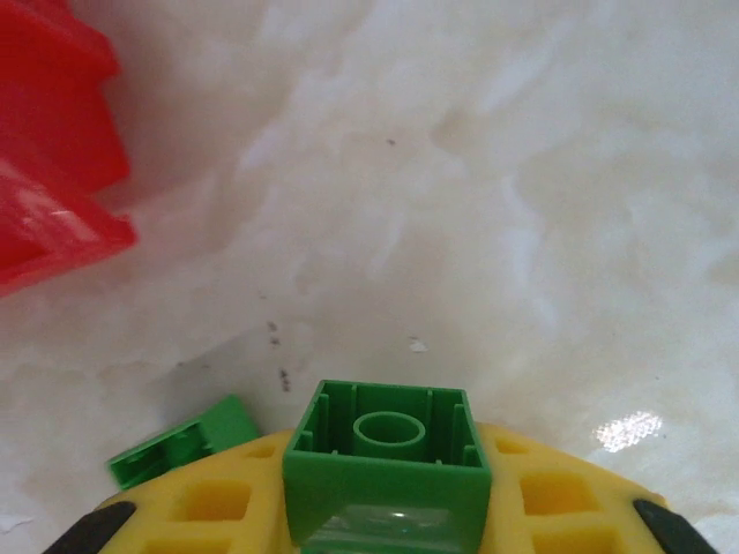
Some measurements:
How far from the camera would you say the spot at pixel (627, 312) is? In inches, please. 4.5
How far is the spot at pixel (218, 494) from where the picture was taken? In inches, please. 2.8
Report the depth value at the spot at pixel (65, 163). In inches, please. 4.5
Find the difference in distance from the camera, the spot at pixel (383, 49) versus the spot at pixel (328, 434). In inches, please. 0.9
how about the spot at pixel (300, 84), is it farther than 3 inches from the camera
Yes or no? Yes.
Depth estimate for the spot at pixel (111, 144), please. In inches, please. 5.2
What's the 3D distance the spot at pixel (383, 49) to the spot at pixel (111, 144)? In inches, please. 3.3
